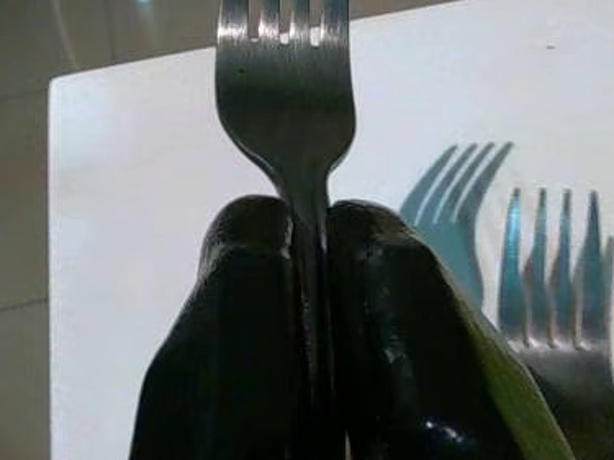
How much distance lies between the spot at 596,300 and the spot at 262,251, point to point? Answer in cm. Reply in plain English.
The distance is about 13.0 cm.
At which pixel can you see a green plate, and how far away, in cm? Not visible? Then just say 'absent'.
absent
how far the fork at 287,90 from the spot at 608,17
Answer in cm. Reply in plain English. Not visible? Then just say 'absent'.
The distance is about 17.9 cm.
